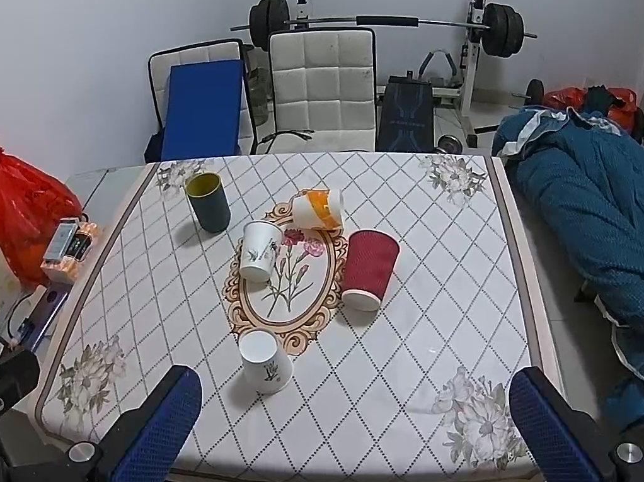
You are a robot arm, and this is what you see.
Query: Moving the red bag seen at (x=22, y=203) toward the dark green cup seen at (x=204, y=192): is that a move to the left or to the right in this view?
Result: right
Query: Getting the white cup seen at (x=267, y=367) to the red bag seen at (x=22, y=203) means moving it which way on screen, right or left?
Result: left
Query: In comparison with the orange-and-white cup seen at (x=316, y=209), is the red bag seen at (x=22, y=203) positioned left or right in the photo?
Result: left
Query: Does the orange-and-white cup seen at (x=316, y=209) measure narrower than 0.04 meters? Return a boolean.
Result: false
